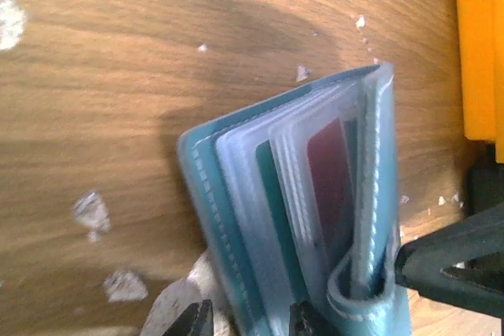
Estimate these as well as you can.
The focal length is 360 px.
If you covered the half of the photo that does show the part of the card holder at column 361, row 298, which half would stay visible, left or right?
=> Left.
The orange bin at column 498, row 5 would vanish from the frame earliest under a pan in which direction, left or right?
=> Left.
